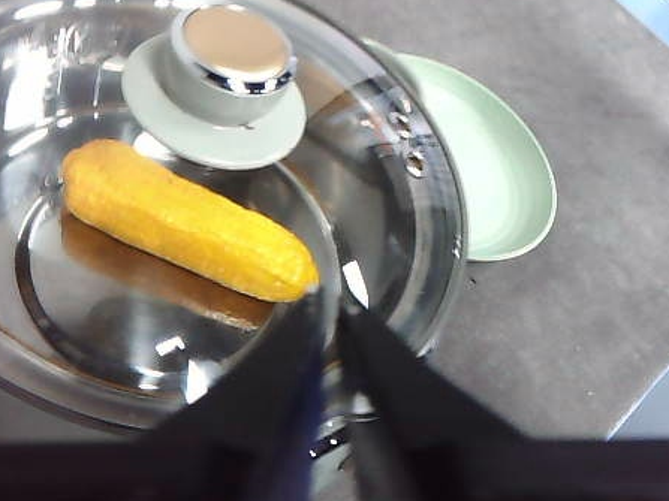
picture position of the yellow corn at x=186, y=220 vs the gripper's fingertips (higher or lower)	higher
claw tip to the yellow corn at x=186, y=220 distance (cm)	19
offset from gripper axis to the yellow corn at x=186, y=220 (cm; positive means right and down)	-7, 6
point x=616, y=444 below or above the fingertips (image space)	below
